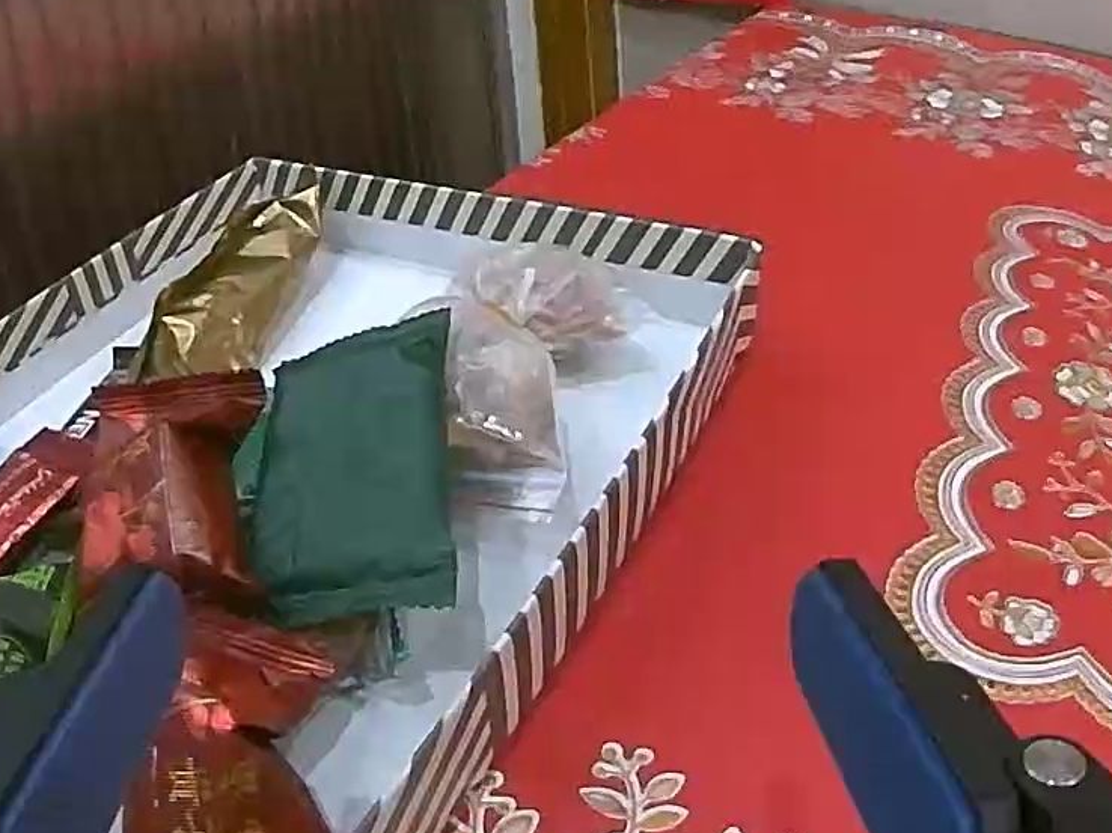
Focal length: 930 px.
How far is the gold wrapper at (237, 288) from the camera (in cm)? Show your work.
Physical size: about 3.7 cm
Edges: (195, 267), (284, 313)
Size in pixels = sqrt((284 - 195)^2 + (313 - 267)^2) = 100 px
Depth = focal length * physical size / size in pixels = 930 * 3.7 / 100 = 34.4 cm
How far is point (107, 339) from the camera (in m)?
0.342
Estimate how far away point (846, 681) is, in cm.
9.4
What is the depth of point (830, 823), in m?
0.166
